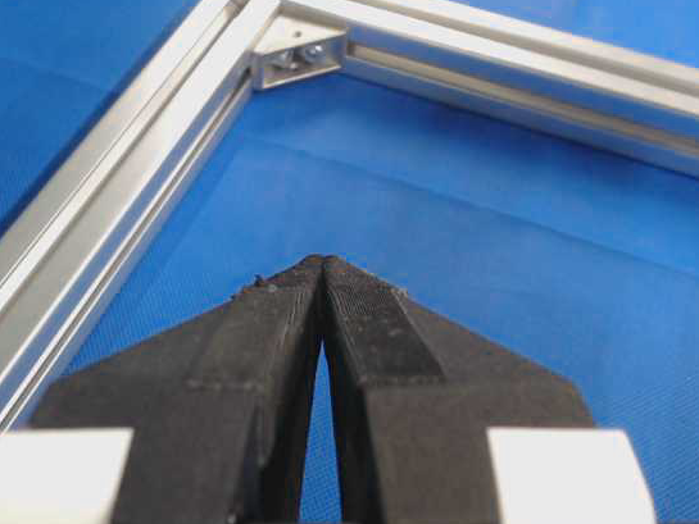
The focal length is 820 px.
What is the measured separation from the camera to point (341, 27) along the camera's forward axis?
33.4cm

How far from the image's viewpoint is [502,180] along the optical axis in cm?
31.4

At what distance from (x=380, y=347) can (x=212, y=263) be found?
7.54 inches

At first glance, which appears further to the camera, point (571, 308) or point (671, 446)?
point (571, 308)

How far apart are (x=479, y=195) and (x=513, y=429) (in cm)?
24.1

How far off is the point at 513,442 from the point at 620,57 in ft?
0.896

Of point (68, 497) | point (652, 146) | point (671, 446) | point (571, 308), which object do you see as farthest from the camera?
point (652, 146)

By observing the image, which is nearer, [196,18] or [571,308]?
[571,308]

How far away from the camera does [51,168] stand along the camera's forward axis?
30.1 centimetres

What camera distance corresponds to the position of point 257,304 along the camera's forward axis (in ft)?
0.372

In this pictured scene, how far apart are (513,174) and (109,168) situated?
151mm

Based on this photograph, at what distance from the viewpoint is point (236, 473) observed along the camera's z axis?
2.63 inches

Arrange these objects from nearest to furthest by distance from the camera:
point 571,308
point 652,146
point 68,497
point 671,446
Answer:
point 68,497 < point 671,446 < point 571,308 < point 652,146

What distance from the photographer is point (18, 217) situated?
286 mm

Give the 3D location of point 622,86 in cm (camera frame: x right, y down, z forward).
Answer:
(10.1, -6.5, 30.5)

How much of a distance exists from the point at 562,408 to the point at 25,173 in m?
0.268

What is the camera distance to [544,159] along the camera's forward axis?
0.323 meters

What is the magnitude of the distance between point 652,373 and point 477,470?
21.5 centimetres

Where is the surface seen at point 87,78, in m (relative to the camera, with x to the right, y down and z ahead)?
(-0.109, -0.076, 0.334)

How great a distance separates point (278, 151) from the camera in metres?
0.315

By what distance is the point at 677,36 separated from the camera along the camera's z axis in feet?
1.257

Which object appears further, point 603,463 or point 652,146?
point 652,146

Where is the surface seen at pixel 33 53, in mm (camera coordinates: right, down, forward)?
(-135, -90, 342)
